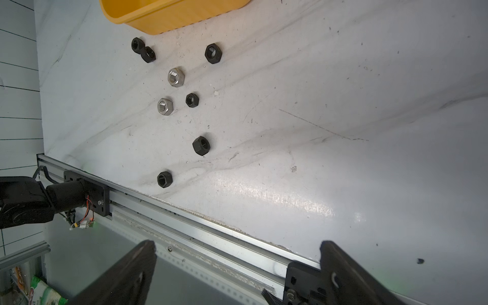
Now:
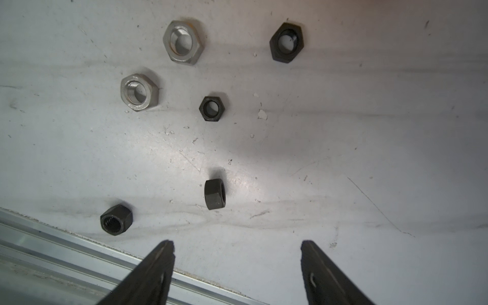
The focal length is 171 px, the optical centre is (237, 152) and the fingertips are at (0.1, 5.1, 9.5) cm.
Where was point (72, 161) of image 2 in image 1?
[147, 153]
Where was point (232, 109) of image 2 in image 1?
[202, 97]
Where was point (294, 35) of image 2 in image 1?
[212, 48]
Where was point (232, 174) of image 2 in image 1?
[211, 134]
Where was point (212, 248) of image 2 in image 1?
[213, 191]
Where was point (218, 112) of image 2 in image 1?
[194, 101]
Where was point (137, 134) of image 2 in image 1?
[168, 128]
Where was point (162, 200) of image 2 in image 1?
[183, 163]
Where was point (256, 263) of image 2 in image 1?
[243, 198]
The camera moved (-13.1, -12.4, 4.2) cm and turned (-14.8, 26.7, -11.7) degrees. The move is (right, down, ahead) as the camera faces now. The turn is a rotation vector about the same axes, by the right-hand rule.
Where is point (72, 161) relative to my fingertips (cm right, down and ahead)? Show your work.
Match in image 1: (147, 153)
Lens distortion: small
With the camera's turn undone = (147, 153) rotated by (14.8, -26.7, 11.7) degrees = (-6, 53)
Disparity in y = 53 - 161 = -108 px
Pixels from centre = 53 - 152 = -99 px
Depth = (focal length * move down - pixels from centre * move ahead) / disparity = (171 * (-12.4) - (-99) * 4.2) / (-108) = (-2120.4 - (-415.8)) / (-108) = -1704.6 / (-108) = 15.8 cm
Right of the camera ≈ -15.4 cm
Down from the camera ≈ 0.7 cm
From the fingertips = (right, down, depth) - fingertips = (-15.4, 0.7, 15.8) - (0.1, 5.1, 9.5) = (-15.5, -4.4, 6.3) cm
Between the fingers? no
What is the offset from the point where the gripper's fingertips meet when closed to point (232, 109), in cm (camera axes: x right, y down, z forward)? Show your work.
Match in image 1: (202, 97)
Lens distortion: small
With the camera's turn undone = (202, 97) rotated by (14.8, -26.7, 11.7) degrees = (112, 0)
Disparity in x = 112 - 232 = -120 px
Pixels from centre = 112 - 237 = -125 px
Depth = (focal length * move right - pixels from centre * move ahead) / disparity = (171 * (-13.1) - (-125) * 4.2) / (-120) = (-2240.1 - (-525)) / (-120) = -1715.1 / (-120) = 14.3 cm
Right of the camera ≈ -0.4 cm
Down from the camera ≈ -3.3 cm
From the fingertips = (right, down, depth) - fingertips = (-0.4, -3.3, 14.3) - (0.1, 5.1, 9.5) = (-0.5, -8.4, 4.8) cm
Between the fingers? no
